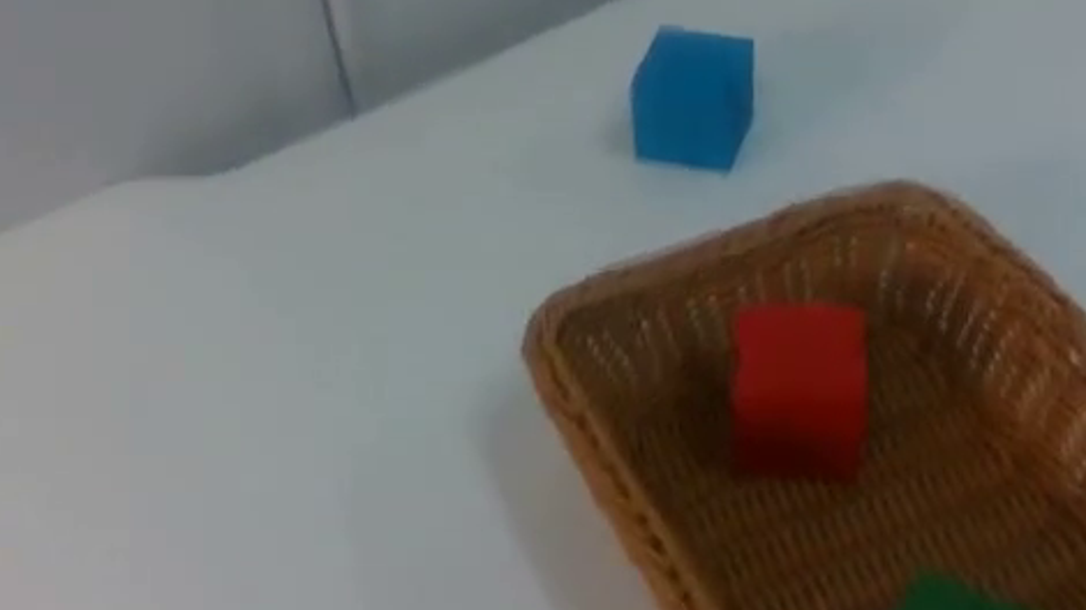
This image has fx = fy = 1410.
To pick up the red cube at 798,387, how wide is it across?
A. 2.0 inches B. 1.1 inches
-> A.
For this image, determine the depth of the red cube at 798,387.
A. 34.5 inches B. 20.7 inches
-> B.
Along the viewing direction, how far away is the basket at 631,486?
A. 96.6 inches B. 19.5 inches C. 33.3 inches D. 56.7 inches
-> B.
